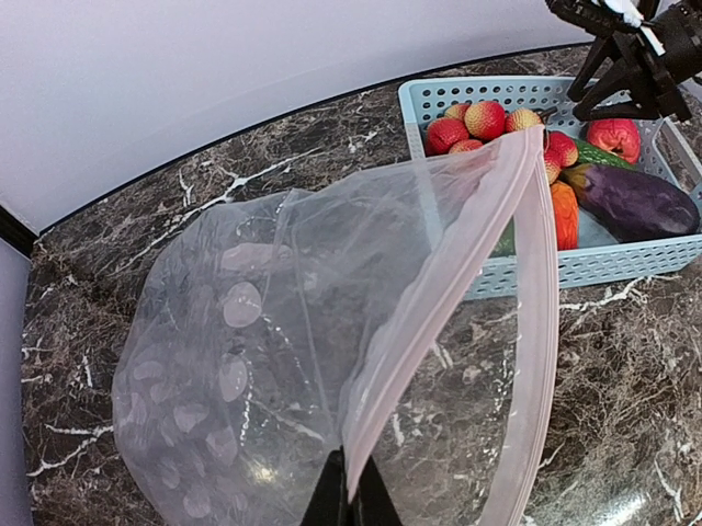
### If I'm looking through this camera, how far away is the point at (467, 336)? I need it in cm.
Maybe 29.4 centimetres.

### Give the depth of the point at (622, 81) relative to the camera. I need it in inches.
That's 8.3 inches.

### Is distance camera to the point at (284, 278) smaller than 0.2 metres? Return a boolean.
false

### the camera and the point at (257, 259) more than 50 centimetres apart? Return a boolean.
false

